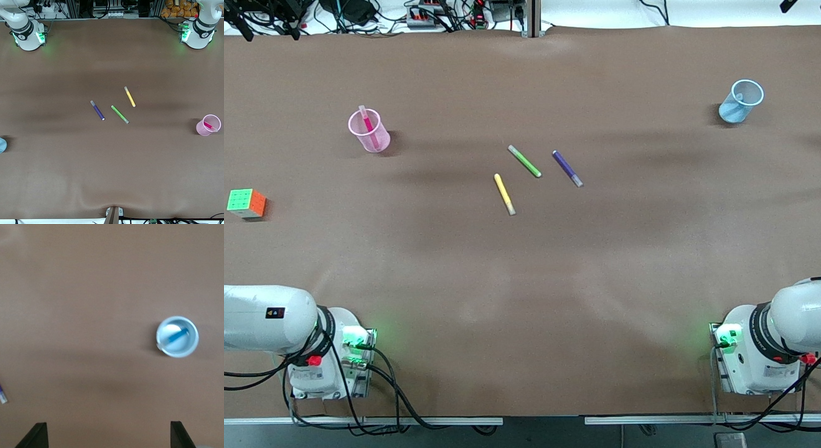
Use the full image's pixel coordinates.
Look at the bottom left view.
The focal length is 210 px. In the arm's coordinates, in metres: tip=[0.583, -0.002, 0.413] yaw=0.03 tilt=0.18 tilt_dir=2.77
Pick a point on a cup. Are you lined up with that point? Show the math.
Cup: at (192, 343)
Where the gripper would land: (142, 363)
Gap right in the picture ~ 0.119 m
Gap up in the picture ~ 0.054 m
Picture right, in the arm's axes = (cos(yaw), sin(yaw)) = (cos(0.03), sin(0.03)) = (1.000, 0.030)
Picture up, in the arm's axes = (-sin(yaw), cos(yaw)) = (-0.030, 1.000)
Move = gap right * picture right + gap up * picture up = 0.119 * (1.000, 0.030) + 0.054 * (-0.030, 1.000) = (0.117, 0.058) m
Goal = tip + move = (0.583, -0.002) + (0.117, 0.058) = (0.700, 0.056) m
Distance to move = sqrt(0.117**2 + 0.058**2) = 0.131 m
Lined up (within 0.02 m)? 0.131 >= 0.02, so no
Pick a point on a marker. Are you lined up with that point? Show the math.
Marker: at (178, 334)
Where the gripper would land: (142, 363)
Gap right in the picture ~ 0.092 m
Gap up in the picture ~ 0.077 m
Picture right, in the arm's axes = (cos(yaw), sin(yaw)) = (cos(0.03), sin(0.03)) = (1.000, 0.030)
Picture up, in the arm's axes = (-sin(yaw), cos(yaw)) = (-0.030, 1.000)
Move = gap right * picture right + gap up * picture up = 0.092 * (1.000, 0.030) + 0.077 * (-0.030, 1.000) = (0.090, 0.080) m
Goal = tip + move = (0.583, -0.002) + (0.090, 0.080) = (0.673, 0.078) m
Distance to move = sqrt(0.090**2 + 0.080**2) = 0.120 m
Lined up (within 0.02 m)? 0.120 >= 0.02, so no
